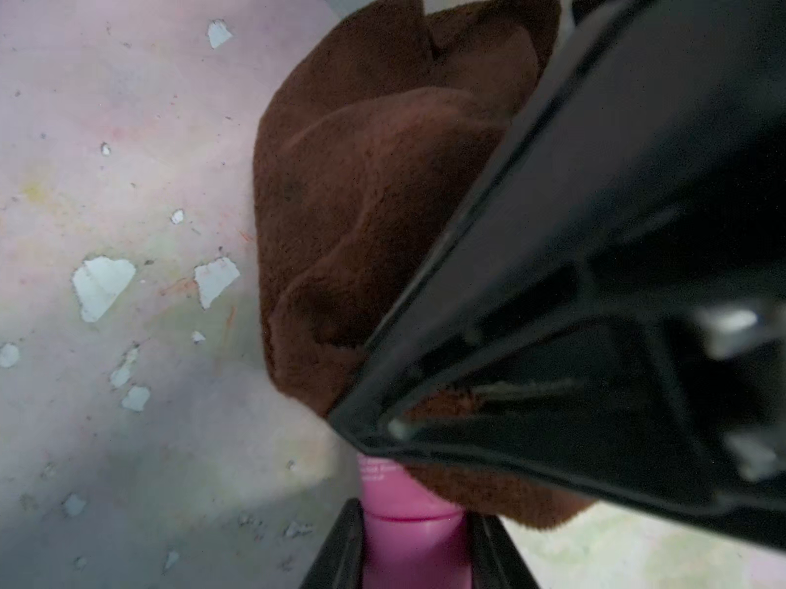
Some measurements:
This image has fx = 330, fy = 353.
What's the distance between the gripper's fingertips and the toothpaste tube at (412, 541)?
1.4 cm
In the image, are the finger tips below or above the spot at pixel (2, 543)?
above
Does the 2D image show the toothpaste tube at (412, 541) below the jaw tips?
yes
